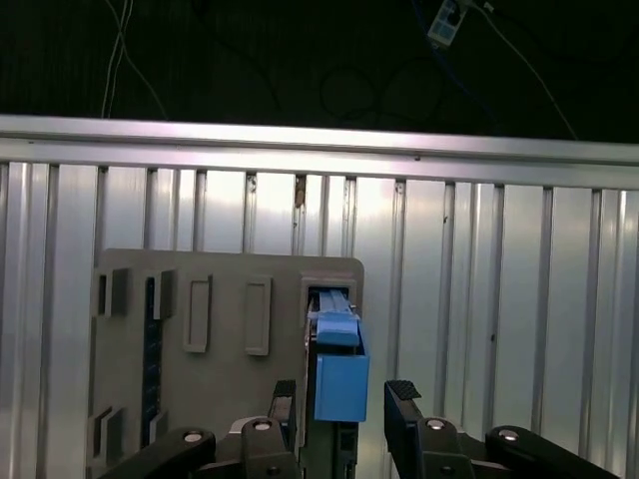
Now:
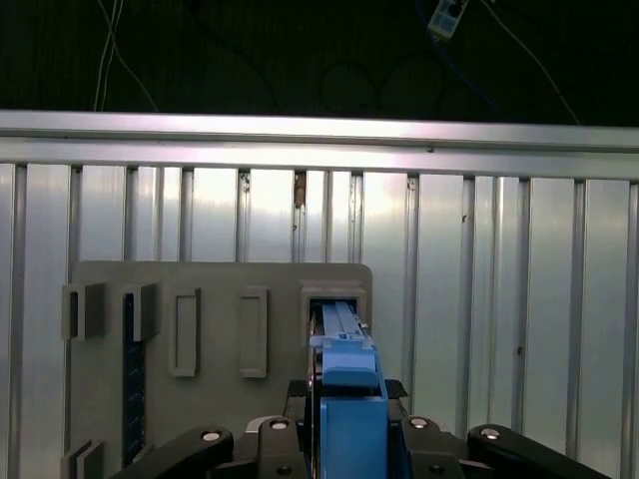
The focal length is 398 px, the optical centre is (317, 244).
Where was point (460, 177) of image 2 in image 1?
[442, 183]
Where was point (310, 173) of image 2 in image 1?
[309, 177]
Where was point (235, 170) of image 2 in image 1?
[243, 172]
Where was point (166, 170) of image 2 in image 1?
[182, 172]
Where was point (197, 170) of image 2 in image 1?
[209, 172]
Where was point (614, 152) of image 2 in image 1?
[579, 163]
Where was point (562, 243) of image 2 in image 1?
[532, 243]
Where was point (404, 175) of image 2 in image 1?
[393, 180]
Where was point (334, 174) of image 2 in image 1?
[331, 178]
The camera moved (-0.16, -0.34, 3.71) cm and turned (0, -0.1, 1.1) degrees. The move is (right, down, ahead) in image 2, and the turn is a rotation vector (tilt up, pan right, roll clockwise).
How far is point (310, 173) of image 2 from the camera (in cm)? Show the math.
Match in image 1: (309, 177)
Lens distortion: small
With the camera's turn undone = (309, 177) rotated by (0, 0.1, -1.1) degrees = (308, 177)
Shift in y = 177 − 173 = 4 px, too small to triangulate
Depth ≈ 28.2 cm
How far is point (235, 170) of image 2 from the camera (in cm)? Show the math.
Match in image 1: (243, 172)
Lens distortion: small
With the camera's turn undone = (243, 172) rotated by (0, 0.1, -1.1) degrees = (242, 173)
Shift in x = 242 − 235 = 7 px, too small to triangulate
Depth ≈ 28.1 cm
